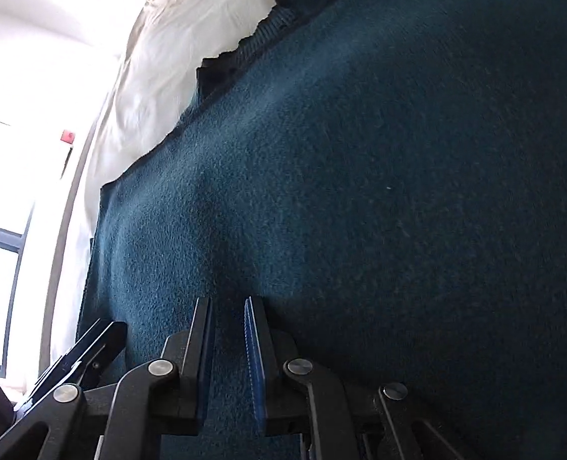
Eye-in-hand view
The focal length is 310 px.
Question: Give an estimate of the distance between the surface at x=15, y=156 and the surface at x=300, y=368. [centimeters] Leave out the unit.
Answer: 263.4

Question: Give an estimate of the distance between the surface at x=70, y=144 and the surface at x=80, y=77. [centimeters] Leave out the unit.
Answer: 62.9

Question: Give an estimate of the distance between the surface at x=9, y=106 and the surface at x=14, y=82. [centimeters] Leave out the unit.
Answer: 27.6

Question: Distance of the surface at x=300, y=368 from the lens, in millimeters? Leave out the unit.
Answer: 78

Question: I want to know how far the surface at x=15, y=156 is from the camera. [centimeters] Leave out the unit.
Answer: 167.4

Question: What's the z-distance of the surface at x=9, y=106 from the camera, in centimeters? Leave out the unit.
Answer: 145.7

